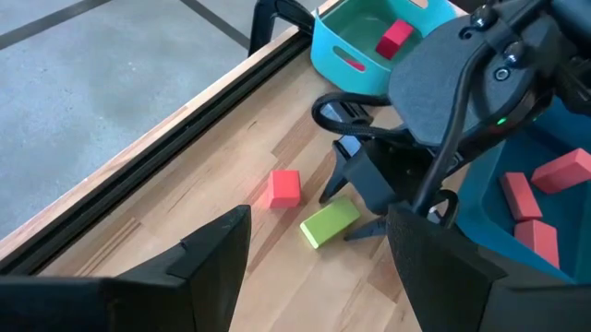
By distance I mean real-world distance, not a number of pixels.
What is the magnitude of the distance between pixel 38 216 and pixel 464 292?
1.103ft

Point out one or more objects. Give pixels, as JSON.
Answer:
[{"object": "teal bin", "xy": [343, 53]}]

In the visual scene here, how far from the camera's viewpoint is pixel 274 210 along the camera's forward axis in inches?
12.38

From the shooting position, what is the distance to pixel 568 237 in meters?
0.382

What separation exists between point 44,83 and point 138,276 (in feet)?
5.243

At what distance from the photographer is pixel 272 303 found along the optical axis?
0.903ft

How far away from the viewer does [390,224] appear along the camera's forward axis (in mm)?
105

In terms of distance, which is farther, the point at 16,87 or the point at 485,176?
the point at 16,87

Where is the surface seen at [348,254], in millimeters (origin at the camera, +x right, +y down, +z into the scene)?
(53, 90, 310)

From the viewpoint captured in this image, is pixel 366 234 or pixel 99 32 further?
pixel 99 32

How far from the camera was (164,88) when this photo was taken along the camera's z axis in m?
1.347

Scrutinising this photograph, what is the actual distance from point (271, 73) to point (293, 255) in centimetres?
23.3

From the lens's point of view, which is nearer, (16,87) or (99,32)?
(16,87)

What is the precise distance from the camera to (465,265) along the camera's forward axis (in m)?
0.066

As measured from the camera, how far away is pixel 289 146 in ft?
1.160

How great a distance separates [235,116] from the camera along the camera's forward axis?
0.356 m

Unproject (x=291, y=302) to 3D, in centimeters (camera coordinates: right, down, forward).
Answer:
(-0.6, 12.6, 27.9)

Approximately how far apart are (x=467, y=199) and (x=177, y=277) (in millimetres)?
343
